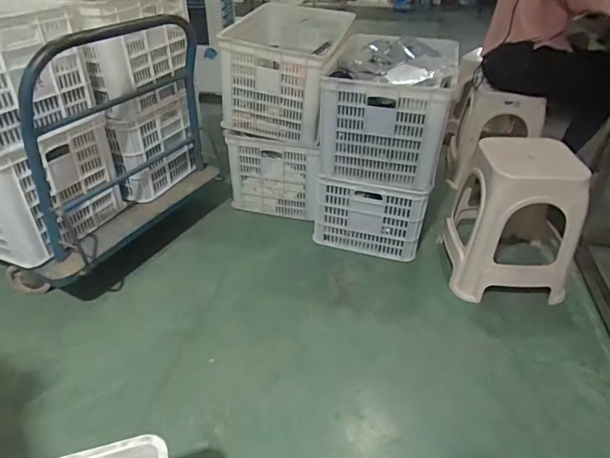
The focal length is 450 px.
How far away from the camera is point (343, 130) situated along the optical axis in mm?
1408

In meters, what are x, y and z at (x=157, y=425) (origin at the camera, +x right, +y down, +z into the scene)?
(-0.377, 0.501, 1.138)

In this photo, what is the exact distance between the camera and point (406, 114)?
133.1 cm

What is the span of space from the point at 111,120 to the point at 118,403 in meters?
0.832

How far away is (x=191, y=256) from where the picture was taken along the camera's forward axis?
5.219 ft

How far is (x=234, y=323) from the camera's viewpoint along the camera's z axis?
1.403 meters

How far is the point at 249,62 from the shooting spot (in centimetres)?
154.3

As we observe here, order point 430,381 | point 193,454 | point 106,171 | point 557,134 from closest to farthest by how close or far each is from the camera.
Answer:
1. point 193,454
2. point 430,381
3. point 106,171
4. point 557,134

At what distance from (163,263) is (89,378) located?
1.480 feet

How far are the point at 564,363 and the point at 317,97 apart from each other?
3.703ft

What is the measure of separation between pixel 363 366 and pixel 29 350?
0.969 meters

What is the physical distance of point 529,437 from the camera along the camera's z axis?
1144 mm

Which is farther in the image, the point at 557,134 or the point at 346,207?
the point at 557,134

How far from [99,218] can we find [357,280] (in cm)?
89.8

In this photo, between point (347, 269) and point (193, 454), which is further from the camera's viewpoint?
point (347, 269)

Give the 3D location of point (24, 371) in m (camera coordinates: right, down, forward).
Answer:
(-0.783, 0.397, 1.245)

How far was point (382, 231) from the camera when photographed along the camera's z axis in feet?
5.273

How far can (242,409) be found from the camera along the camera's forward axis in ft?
3.967

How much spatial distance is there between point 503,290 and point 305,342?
669 mm

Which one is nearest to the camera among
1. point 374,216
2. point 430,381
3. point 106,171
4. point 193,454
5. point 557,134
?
point 193,454

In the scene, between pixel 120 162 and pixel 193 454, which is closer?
pixel 193 454

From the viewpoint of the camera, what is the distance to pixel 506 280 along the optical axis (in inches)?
57.19

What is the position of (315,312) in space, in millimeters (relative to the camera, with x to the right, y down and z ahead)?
(33, 270, 1451)
